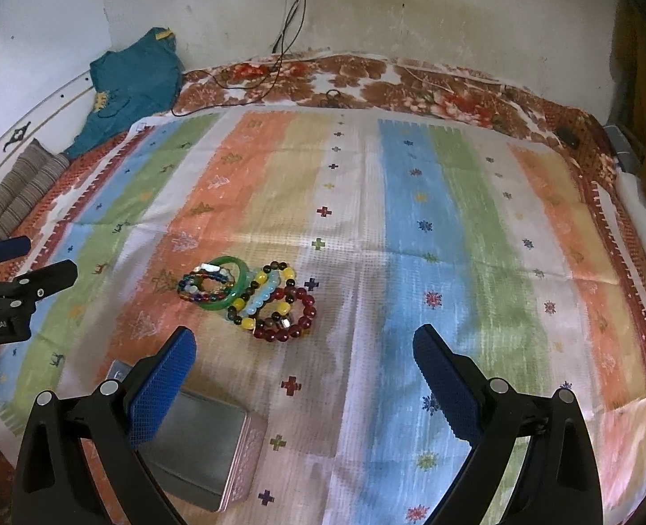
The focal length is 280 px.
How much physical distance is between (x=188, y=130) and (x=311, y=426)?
664 mm

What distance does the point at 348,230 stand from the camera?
0.354 meters

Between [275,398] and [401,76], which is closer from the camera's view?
[275,398]

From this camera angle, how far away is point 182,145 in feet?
1.688

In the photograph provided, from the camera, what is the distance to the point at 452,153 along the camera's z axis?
1.581 ft

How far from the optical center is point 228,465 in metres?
0.143

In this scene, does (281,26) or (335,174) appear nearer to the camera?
(335,174)

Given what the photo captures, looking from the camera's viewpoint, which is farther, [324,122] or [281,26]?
[281,26]

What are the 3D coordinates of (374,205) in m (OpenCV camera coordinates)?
(0.074, -0.081, 0.383)

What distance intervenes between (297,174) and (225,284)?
8.84 inches

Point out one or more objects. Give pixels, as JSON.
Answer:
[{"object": "yellow-and-dark bead strand", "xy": [265, 296]}, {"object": "dark red bead bracelet", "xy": [296, 321]}, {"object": "multicolour bead bracelet", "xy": [203, 287]}, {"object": "green bangle", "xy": [229, 283]}]

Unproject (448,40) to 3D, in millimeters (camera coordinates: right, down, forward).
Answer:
(414, -699, 590)

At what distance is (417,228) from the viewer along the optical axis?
36.0 cm

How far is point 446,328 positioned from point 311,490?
0.213 metres

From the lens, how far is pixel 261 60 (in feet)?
2.457

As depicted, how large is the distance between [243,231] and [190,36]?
96.1 centimetres

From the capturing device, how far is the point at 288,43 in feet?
2.330

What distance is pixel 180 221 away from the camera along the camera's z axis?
375mm
